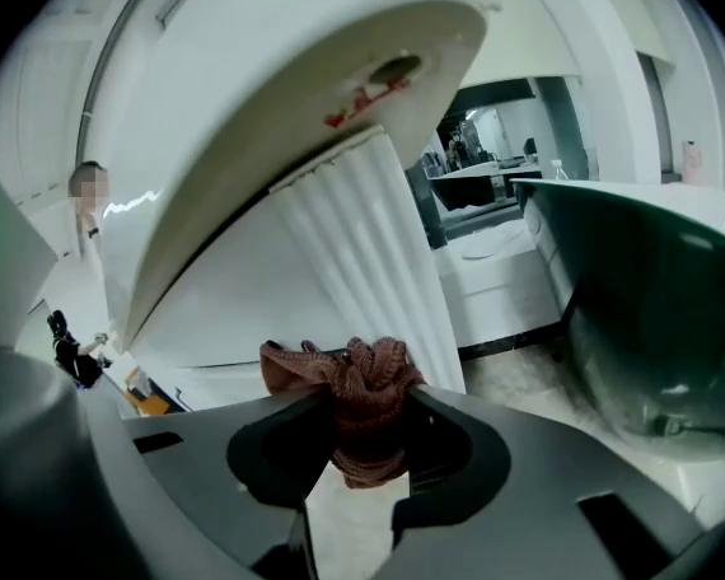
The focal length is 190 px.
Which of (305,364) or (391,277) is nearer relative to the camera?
(391,277)

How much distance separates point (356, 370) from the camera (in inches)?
3.79

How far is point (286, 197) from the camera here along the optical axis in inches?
2.76

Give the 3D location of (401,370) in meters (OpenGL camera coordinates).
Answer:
(0.021, -0.043, -0.097)

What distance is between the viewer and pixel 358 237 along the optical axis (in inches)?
2.78

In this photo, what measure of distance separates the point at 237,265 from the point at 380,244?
0.078 m

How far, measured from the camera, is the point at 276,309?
100 mm

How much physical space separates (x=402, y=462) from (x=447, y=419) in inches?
2.03

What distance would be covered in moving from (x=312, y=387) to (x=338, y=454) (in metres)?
0.045

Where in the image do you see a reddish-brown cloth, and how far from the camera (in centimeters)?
[354,379], 9.4 centimeters

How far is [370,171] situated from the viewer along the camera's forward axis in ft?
0.230

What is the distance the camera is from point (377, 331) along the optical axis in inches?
4.00

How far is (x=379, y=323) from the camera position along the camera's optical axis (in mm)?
101

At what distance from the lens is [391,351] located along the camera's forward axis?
0.098 meters

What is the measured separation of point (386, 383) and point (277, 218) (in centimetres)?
9.4

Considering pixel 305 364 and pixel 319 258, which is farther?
pixel 305 364

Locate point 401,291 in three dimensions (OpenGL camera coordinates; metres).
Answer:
(0.017, -0.001, -0.083)
